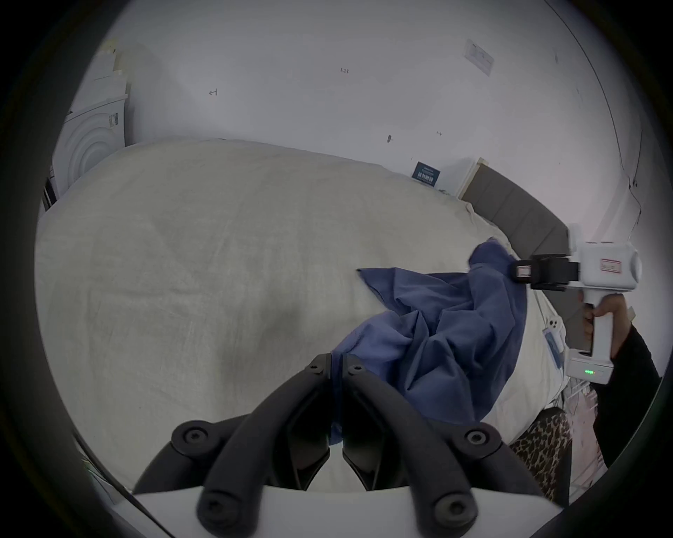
pixel (x=311, y=352) depth from viewpoint (metres):
0.217
pixel (x=224, y=286) depth estimate (metres):
0.236
pixel (x=433, y=168) camera distance (metres):
1.030
camera range to pixel (x=416, y=310) (metres):
0.264
